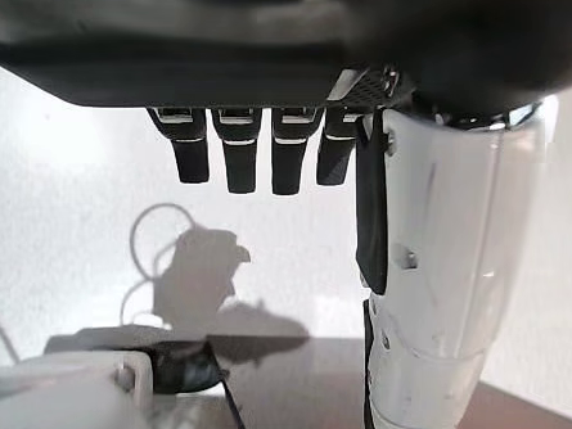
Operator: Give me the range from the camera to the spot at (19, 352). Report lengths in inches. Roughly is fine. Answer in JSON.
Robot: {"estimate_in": 20}
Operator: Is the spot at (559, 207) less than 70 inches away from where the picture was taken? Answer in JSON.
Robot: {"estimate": true}
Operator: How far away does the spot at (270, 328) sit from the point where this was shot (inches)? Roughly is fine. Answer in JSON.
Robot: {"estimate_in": 23}
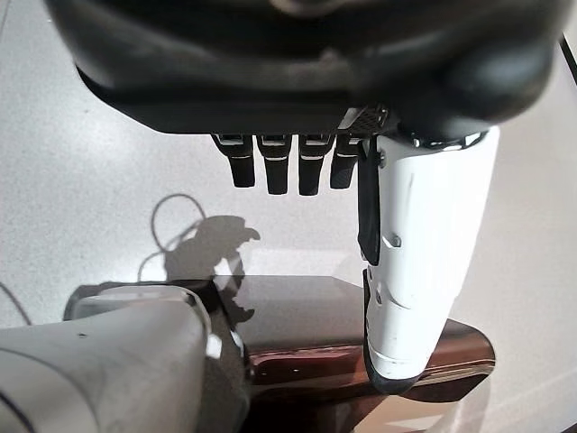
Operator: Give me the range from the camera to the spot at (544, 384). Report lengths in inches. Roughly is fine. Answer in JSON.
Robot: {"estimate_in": 32}
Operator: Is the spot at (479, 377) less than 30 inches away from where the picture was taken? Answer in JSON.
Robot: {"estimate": true}
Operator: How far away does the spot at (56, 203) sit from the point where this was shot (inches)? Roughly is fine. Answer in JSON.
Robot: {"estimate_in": 20}
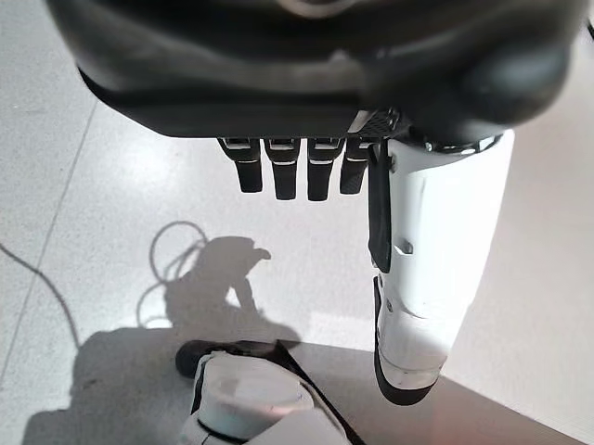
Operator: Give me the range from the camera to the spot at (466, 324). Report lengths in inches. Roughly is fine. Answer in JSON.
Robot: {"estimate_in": 27}
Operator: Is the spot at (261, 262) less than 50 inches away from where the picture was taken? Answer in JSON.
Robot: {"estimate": true}
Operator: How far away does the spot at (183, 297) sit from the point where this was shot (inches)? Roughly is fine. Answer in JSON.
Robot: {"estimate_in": 20}
